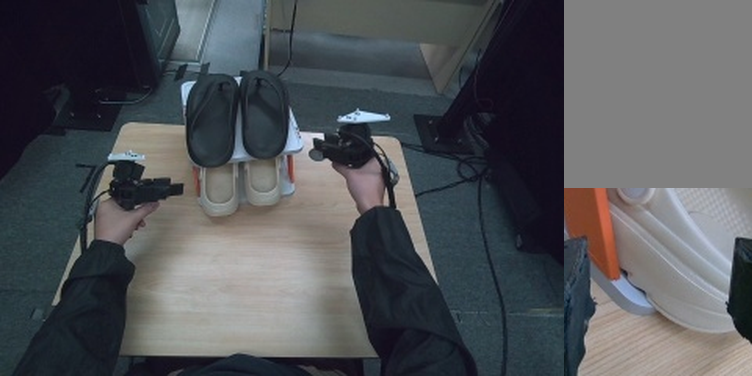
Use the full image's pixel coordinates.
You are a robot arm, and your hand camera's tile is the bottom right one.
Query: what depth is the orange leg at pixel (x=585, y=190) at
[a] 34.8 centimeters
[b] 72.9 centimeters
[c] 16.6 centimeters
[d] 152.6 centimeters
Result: [c]
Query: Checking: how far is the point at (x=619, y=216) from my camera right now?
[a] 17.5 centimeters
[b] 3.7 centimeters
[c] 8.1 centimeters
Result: [a]
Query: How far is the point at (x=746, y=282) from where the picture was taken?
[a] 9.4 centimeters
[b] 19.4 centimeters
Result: [a]
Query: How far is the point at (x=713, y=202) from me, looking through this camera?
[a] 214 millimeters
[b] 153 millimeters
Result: [a]
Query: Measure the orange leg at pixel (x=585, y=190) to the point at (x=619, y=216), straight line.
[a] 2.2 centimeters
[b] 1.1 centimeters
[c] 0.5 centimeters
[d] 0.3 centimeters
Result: [a]
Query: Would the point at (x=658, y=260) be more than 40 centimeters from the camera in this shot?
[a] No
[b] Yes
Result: [a]
